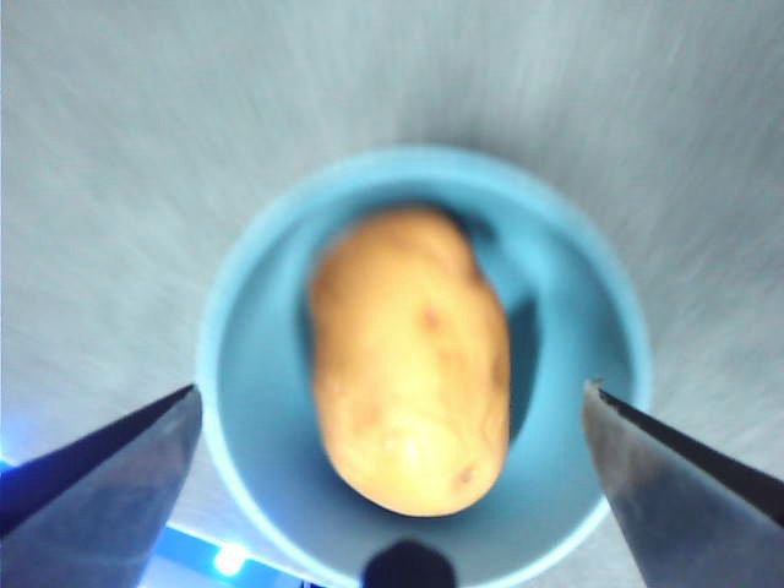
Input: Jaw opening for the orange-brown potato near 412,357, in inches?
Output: Probably around 2.2 in.
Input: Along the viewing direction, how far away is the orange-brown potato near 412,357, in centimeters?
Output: The camera is 14.5 cm from the orange-brown potato near 412,357.
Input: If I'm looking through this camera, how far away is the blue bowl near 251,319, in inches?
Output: Depth: 6.8 in.
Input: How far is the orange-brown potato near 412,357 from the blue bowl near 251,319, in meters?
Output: It comes to 0.057 m.
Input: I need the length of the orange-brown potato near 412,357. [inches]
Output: Estimated 3.5 in.
